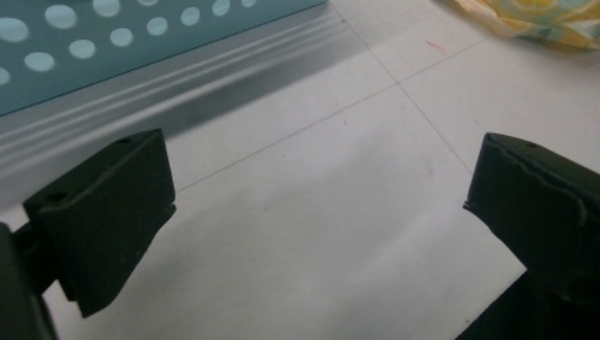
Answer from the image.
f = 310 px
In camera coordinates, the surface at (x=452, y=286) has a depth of 5.2 inches.
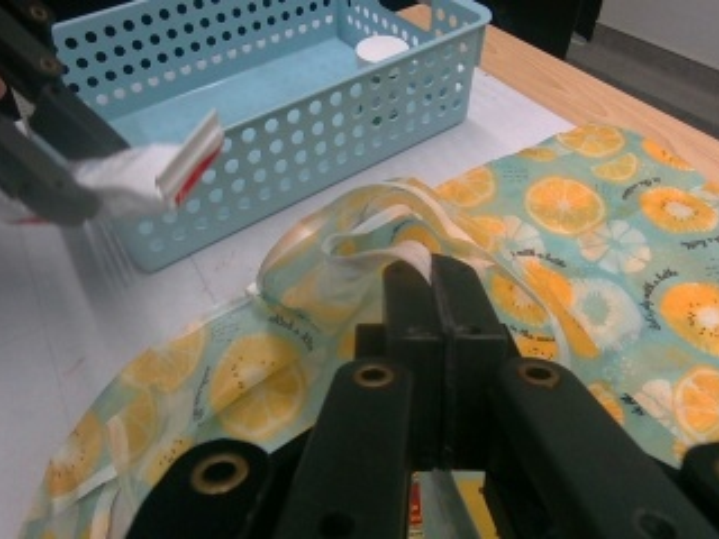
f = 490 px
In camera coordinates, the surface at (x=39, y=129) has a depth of 7.3 inches.
